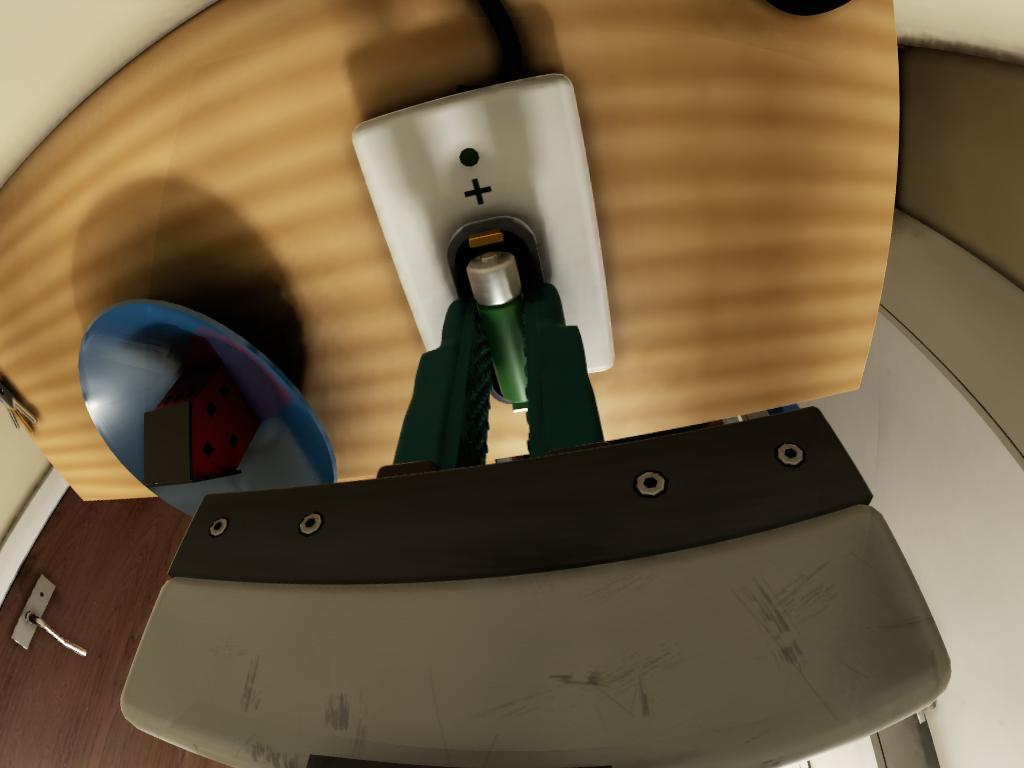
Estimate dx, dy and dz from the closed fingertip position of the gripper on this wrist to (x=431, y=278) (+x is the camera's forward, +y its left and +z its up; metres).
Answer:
(0.002, 0.026, 0.014)

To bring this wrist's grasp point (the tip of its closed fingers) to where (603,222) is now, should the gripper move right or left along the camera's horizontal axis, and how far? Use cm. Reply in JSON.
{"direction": "right", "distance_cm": 3.5}

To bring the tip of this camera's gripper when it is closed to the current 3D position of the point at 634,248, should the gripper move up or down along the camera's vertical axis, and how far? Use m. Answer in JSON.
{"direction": "up", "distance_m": 0.030}

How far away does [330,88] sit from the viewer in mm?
131

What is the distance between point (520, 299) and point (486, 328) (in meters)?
0.014

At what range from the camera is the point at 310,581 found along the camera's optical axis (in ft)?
0.186

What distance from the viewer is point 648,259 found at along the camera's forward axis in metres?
0.172

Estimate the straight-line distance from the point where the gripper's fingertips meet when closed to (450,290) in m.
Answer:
0.022

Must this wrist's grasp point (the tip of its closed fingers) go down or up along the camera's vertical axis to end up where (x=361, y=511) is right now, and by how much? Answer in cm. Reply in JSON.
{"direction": "down", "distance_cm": 4.1}

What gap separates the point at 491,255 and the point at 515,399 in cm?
4.9

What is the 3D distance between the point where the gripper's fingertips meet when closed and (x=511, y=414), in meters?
0.078

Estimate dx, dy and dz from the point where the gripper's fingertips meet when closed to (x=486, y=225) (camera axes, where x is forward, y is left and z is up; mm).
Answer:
(-17, 6, 25)

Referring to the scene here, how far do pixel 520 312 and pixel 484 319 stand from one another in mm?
11

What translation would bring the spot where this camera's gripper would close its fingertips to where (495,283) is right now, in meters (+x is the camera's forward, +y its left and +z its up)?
(-0.023, 0.003, 0.006)

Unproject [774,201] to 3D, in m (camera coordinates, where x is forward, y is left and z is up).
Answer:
(0.155, -0.104, 0.072)

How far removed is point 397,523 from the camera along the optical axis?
6.3 centimetres

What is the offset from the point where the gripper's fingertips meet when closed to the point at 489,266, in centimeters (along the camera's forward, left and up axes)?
(-2.4, 0.5, 1.1)

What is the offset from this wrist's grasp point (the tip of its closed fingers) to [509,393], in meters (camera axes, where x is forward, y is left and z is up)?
(0.002, -0.001, -0.025)

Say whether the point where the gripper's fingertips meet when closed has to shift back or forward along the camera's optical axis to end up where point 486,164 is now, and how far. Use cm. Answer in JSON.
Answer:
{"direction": "back", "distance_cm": 2.1}

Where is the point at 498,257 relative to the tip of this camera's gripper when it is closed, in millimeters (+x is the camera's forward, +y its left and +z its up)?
(-20, 2, 14)
